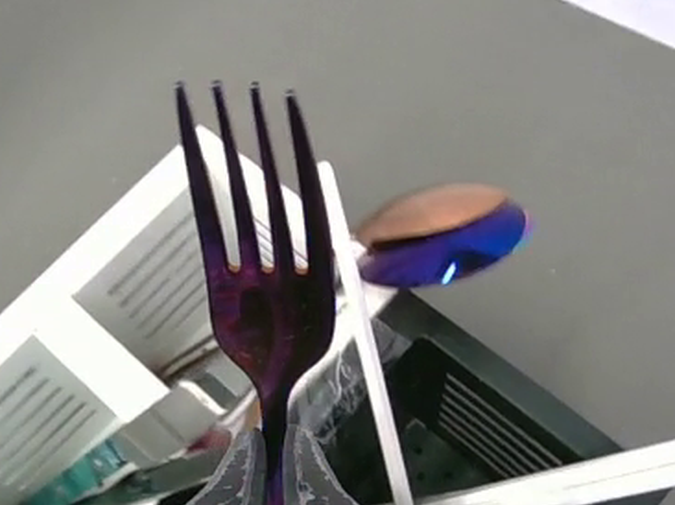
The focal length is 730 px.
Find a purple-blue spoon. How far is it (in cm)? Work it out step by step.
Pixel: (445, 231)
Edges: (363, 255), (527, 214)
Size in the image = √((527 − 363)² + (255 − 214)²) = 169 px
Real size ≈ 4.9 cm
Distance = focal length × real size / size in the image = 730 × 4.9 / 169 = 21.2 cm
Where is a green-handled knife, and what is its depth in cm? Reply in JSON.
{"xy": [83, 494], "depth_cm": 28.4}
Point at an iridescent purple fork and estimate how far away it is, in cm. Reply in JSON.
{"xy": [255, 251], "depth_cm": 13.2}
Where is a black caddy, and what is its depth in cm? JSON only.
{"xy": [535, 454], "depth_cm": 25.3}
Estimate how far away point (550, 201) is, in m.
0.401
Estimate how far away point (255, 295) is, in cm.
13.3
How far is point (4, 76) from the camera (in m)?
0.486
